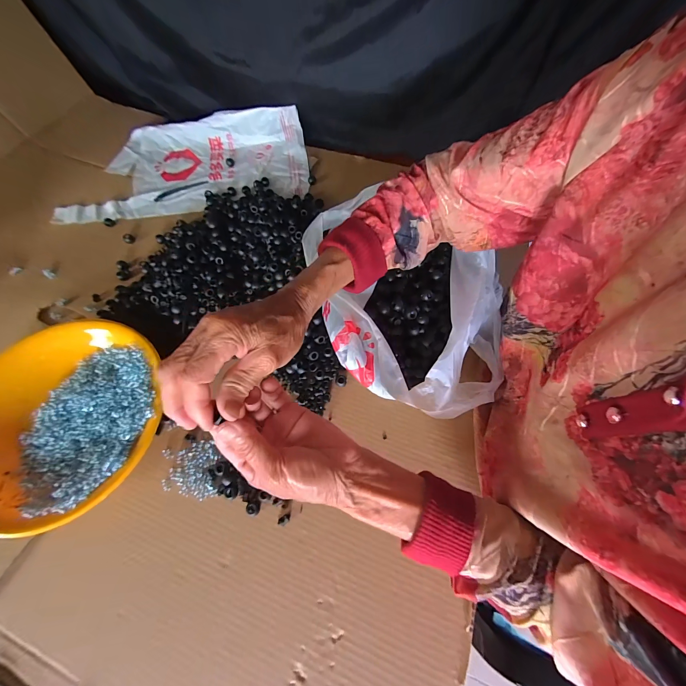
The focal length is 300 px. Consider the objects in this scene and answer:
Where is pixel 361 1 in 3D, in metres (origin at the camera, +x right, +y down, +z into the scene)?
(0.027, -0.493, 0.429)

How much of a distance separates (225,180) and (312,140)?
0.677 feet

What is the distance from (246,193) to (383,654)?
66.8cm

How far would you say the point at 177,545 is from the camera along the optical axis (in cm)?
32.7

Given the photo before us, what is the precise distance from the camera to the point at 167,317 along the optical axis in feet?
1.388

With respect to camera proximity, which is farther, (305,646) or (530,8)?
(530,8)

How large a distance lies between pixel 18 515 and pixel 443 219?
1.784ft

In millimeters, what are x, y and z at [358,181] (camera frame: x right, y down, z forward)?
(31, -317, 581)

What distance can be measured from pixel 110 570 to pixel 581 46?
0.836 m

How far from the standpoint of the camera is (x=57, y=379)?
1.305 ft

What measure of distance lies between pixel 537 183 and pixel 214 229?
44.3cm

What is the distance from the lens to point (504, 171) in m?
0.239

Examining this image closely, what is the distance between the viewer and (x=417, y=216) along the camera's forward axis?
0.298 meters

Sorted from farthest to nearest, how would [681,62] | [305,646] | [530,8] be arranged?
[530,8]
[305,646]
[681,62]

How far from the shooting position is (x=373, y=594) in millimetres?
302

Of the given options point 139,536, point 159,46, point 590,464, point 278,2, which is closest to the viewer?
point 590,464

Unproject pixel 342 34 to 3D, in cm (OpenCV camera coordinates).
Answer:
(-0.1, -48.0, 46.1)

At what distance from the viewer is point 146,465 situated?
35.5 cm

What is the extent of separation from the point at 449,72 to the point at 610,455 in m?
0.571

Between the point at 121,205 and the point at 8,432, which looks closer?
the point at 8,432

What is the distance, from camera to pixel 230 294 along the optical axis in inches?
17.39

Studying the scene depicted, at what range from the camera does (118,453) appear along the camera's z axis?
1.093 feet
